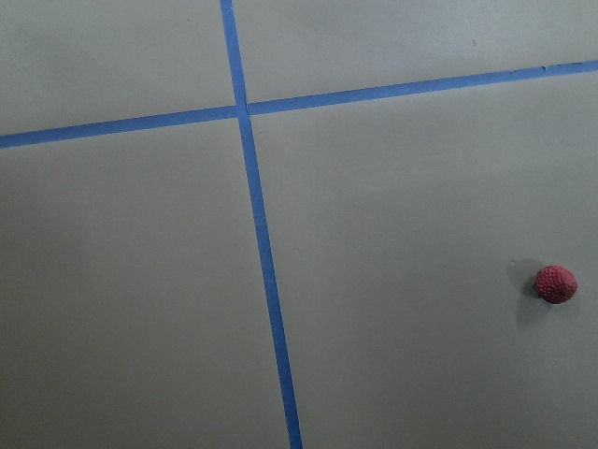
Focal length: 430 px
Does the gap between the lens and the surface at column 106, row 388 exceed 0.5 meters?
No
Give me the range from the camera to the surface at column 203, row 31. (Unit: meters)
0.348 meters
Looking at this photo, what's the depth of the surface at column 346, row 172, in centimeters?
35.4 centimeters
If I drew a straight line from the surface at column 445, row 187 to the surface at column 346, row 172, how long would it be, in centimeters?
8.5 centimeters
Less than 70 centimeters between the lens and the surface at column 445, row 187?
Yes
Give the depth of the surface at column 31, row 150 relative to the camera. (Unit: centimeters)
33.2 centimeters
